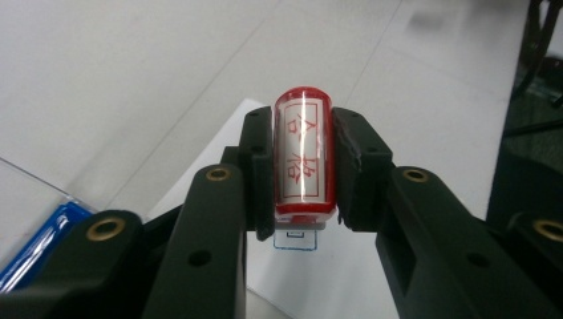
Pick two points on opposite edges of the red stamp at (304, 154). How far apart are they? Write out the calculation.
Actual size ≈ 5.1 cm
Edge pixels: (304, 87), (304, 223)
Apparent size = 223 - 87 = 136 px
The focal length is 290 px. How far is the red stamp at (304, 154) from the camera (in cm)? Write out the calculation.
Depth = focal length × actual size / apparent size = 290 × 5.1 / 136 = 10.9 cm
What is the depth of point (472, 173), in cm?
18.7
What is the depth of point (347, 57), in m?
0.224
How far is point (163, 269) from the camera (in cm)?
5.1
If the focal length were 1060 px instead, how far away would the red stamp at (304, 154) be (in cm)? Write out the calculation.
Depth = focal length × actual size / apparent size = 1060 × 5.1 / 136 = 39.8 cm
